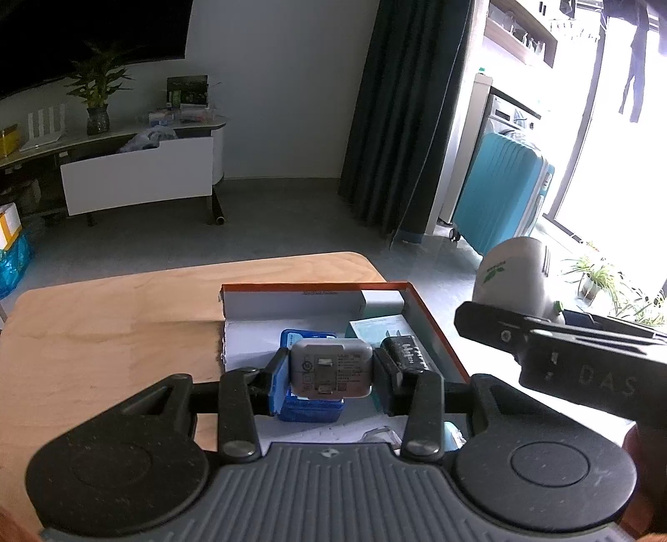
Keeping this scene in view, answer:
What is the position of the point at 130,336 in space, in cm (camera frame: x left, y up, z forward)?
(22.0, -5.1, 28.5)

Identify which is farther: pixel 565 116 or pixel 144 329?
pixel 565 116

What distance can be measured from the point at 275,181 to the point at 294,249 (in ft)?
1.82

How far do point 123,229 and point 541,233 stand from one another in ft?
8.45

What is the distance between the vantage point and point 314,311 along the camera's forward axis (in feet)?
1.13

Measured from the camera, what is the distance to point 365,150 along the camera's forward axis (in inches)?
51.06

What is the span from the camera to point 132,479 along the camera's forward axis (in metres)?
0.05

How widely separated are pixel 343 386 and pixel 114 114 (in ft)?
4.90

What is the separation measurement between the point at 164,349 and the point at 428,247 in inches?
48.88

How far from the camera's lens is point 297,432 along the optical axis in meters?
0.24

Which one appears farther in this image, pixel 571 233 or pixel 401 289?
pixel 571 233

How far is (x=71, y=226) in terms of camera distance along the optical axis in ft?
3.35

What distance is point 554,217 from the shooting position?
205.1 centimetres

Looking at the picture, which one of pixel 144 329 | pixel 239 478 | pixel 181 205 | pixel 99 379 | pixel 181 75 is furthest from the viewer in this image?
pixel 181 205

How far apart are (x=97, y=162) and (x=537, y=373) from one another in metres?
1.17

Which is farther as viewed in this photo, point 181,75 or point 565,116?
point 565,116

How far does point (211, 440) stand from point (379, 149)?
1.28 metres

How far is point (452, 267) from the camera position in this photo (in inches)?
49.33

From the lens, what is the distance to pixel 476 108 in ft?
4.11

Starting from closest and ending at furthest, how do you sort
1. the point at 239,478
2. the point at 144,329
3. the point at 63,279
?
the point at 239,478
the point at 144,329
the point at 63,279

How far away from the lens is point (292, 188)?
1.54 metres

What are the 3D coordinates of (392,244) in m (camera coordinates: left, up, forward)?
(-0.226, 0.174, 1.218)

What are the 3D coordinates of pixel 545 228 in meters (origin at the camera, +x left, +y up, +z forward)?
(-1.635, 0.469, 2.004)
